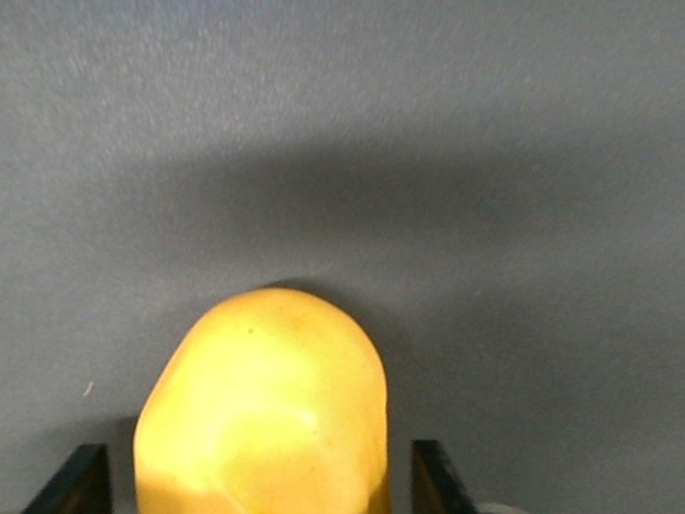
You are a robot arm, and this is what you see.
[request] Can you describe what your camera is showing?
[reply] I see a smooth, rounded yellow object on a plain grey surface, with dark gripper tips on either side of it at the bottom of the view.
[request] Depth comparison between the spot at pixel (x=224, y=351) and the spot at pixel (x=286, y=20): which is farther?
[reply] The spot at pixel (x=286, y=20), by depth.
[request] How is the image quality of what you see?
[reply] The image is somewhat soft and grainy, with bright glare on part of the scene and soft shadows elsewhere.
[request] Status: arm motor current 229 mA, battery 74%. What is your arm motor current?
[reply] My arm motor current is 229 mA.
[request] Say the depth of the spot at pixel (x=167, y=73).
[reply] It's roughly 13.8 centimetres from the lens.
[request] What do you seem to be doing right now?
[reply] I seem to be reaching for or grasping a smooth yellow object with my gripper.
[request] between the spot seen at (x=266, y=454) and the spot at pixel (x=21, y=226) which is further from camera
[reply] The spot at pixel (x=21, y=226) sits farther back.
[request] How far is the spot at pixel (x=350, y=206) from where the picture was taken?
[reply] That's 14.8 centimetres.
